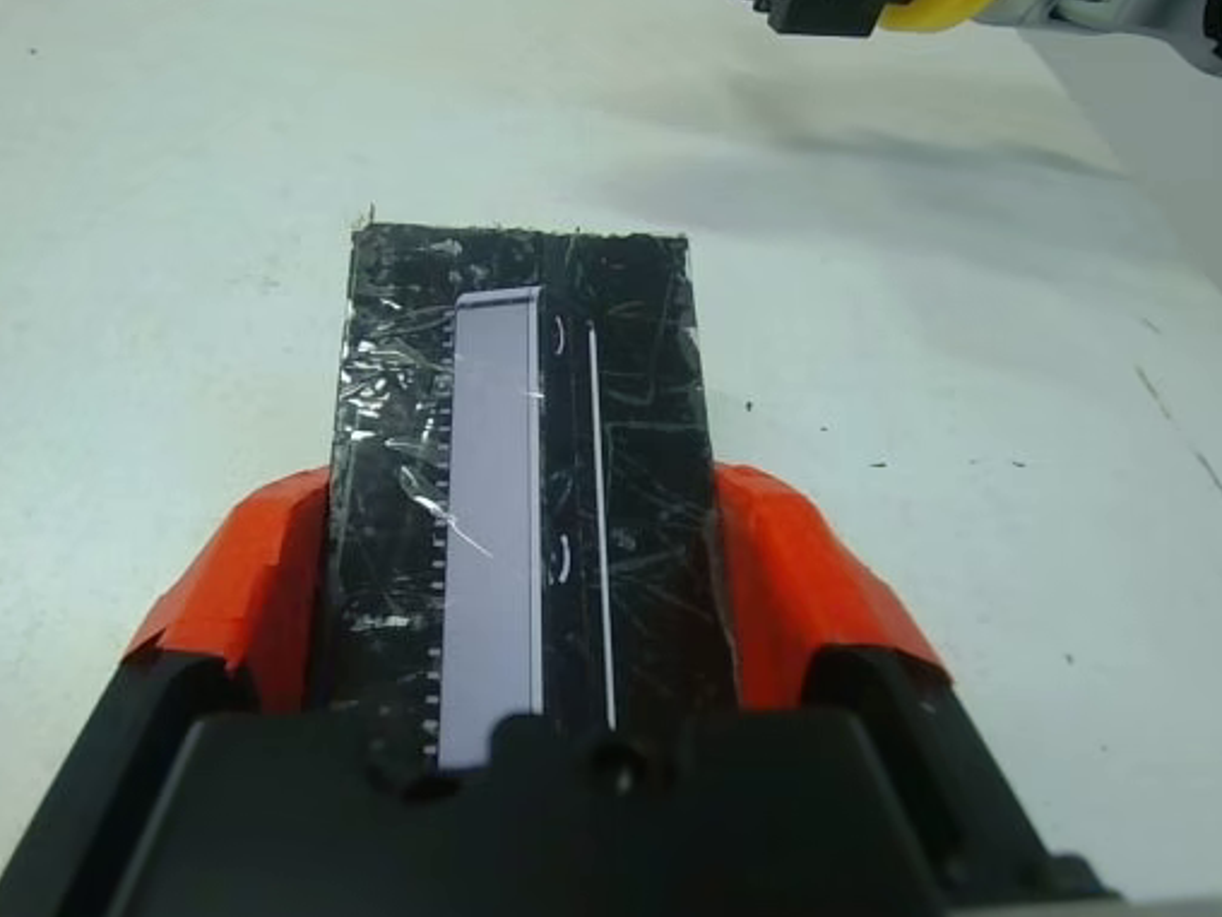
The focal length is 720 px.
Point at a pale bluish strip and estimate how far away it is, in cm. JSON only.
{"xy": [501, 501], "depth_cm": 11.6}
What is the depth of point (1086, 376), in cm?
18.3
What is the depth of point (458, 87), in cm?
23.7
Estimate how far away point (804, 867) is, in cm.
5.1
